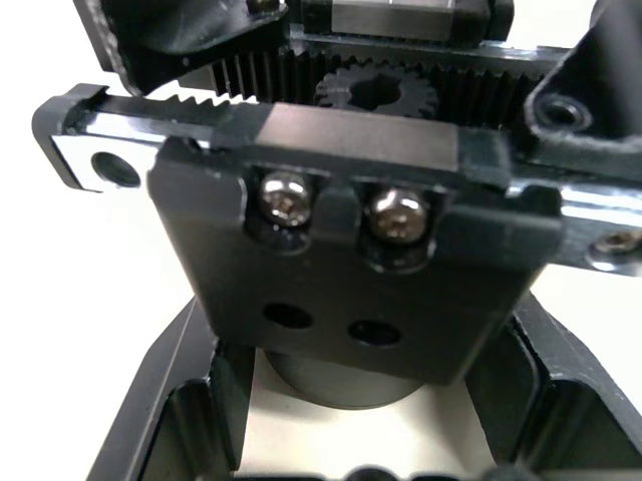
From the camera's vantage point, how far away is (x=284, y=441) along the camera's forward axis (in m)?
0.08

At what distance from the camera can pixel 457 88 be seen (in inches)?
2.45

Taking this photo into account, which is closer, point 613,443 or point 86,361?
point 613,443

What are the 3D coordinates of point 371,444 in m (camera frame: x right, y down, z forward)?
(0.011, 0.044, 0.083)

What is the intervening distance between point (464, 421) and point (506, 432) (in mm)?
20

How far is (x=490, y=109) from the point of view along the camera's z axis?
0.06 meters

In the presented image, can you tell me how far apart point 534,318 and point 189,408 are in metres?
0.06

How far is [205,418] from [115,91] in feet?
0.18

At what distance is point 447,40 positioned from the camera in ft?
0.21

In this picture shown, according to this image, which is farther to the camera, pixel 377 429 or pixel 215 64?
pixel 377 429

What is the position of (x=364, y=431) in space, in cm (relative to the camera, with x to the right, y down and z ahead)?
(1.0, 4.2, 8.5)

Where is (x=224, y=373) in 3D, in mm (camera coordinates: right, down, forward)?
(-16, 22, 66)

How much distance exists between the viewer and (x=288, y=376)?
7.8cm

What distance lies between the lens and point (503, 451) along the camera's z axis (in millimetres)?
68

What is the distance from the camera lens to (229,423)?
0.07 metres

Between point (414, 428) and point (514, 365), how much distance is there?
0.03m

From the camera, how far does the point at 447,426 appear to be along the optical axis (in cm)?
8.5

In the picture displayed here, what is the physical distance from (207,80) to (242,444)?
65mm

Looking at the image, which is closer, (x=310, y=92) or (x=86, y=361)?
(x=310, y=92)

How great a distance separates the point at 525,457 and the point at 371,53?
7.2 cm

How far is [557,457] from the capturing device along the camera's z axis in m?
0.06
